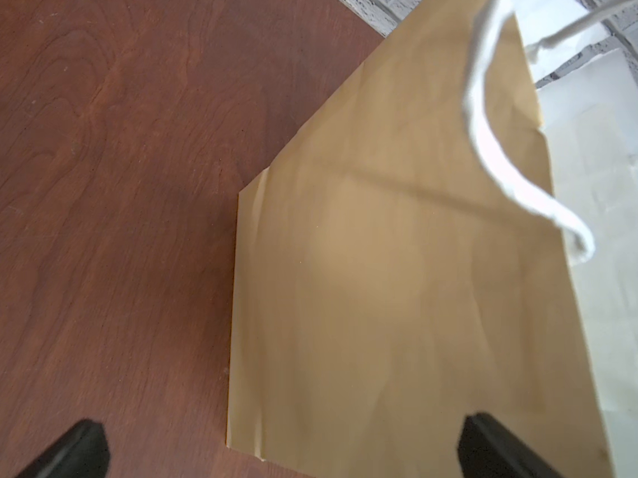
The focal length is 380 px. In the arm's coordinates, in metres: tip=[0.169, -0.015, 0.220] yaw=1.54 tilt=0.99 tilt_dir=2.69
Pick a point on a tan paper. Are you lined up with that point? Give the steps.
Tan paper: at (405, 318)
Spot straight below the gripper: (128, 397)
Offset right in the picture ≈ 0.065 m
Offset up in the picture ≈ 0.031 m
Picture right, in the arm's axes = (cos(yaw), sin(yaw)) = (cos(1.54), sin(1.54)) = (0.031, 1.000)
Picture up, in the arm's axes = (-sin(yaw), cos(yaw)) = (-1.000, 0.031)
Move = offset right × picture right + offset up × picture up = 0.065 × (0.031, 1.000) + 0.031 × (-1.000, 0.031) = (-0.029, 0.066) m
Target = tip + move = (0.169, -0.015) + (-0.029, 0.066) = (0.140, 0.051) m
Distance to move = √((-0.029)² + 0.066²) = 0.072 m
Lined up (within 0.02 m)? 0.072 ≥ 0.02, so no
